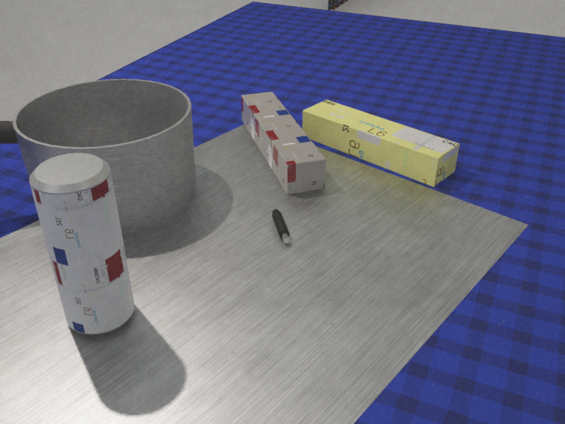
[request] depth of the pot at x=114, y=119
A rough figure will do.
[reply] 67 cm.
[request] What's the length of the vector from the spot at x=47, y=150 to the plug at x=280, y=225? A rough figure will do.
[reply] 22 cm.
[request] From this vantage point, how far off is the box at x=283, y=143? A rough figure will do.
[reply] 65 cm.
[request] Give me the range from the camera to the can at x=84, y=241. A rough figure will do.
[reply] 41 cm.
